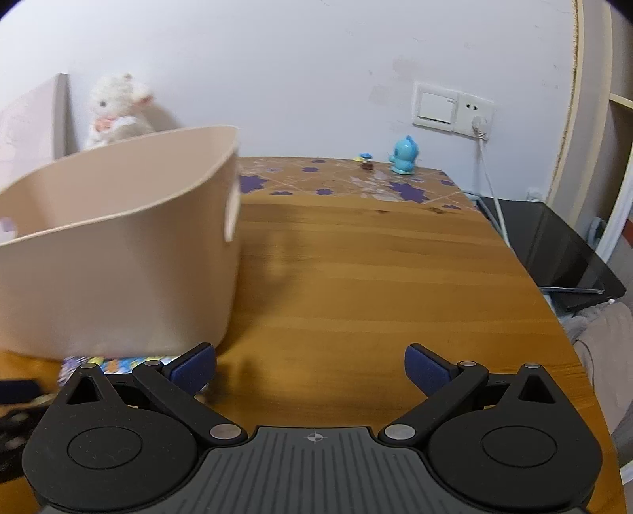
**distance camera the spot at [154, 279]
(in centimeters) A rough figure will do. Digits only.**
12

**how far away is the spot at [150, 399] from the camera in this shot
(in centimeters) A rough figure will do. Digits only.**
7

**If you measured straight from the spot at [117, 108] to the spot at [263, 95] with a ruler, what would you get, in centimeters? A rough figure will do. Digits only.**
28

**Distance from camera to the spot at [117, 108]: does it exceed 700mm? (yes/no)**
no

